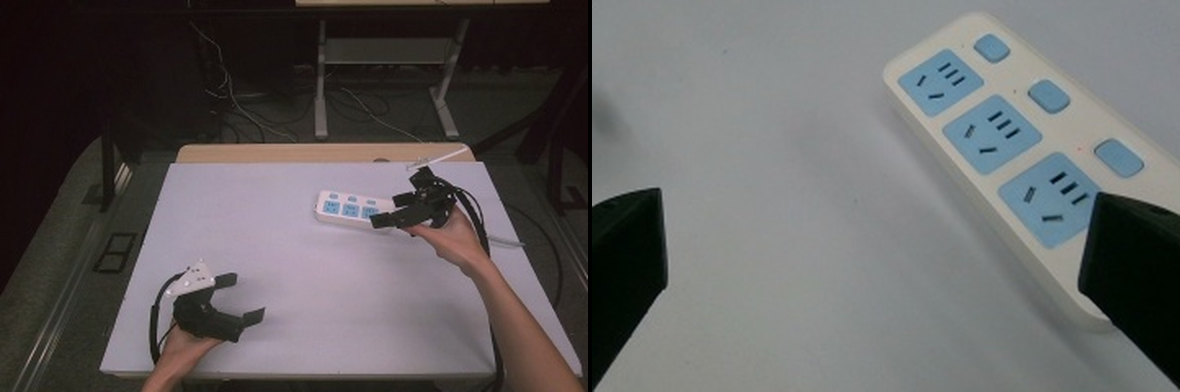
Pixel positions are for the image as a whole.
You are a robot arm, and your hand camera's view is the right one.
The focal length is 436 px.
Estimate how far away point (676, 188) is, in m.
0.294
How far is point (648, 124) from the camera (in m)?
0.335
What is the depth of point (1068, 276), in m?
0.167
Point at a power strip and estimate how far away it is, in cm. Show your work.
Position in the image: (1055, 144)
Opposite edges: (990, 215), (1115, 112)
Size in pixels = √((1115 - 990)² + (215 - 112)²) = 162 px
Real size ≈ 7.3 cm
Depth = focal length × real size / size in pixels = 436 × 7.3 / 162 = 19.6 cm
